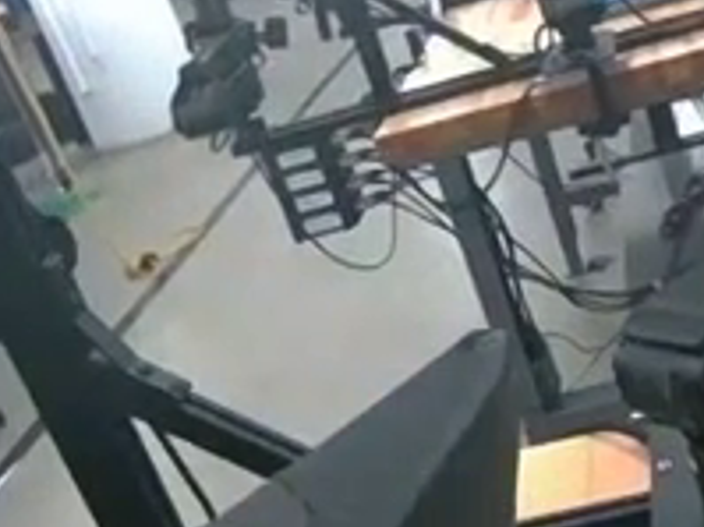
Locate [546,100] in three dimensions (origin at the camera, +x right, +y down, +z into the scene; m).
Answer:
(0.318, -0.266, 1.825)

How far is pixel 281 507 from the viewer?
0.07 m

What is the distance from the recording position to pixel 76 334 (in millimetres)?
701

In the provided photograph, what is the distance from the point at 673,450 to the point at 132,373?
343 mm

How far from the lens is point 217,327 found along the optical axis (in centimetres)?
355.6

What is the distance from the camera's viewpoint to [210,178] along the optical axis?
4923 millimetres

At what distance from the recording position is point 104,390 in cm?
71.0

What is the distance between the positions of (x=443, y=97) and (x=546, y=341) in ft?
1.99

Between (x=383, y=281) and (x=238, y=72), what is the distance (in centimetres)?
149.5

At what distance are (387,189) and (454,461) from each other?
2027 millimetres

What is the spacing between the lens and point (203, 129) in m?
1.85

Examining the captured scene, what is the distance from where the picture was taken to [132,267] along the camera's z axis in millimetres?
4271

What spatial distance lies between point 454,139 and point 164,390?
124.1 centimetres

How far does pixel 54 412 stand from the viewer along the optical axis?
28.26 inches

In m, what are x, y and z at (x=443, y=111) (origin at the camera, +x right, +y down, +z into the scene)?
(0.159, -0.257, 1.920)

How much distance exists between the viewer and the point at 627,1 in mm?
2022

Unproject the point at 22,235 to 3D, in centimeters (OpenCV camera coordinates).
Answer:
(-17.7, -1.8, 68.9)
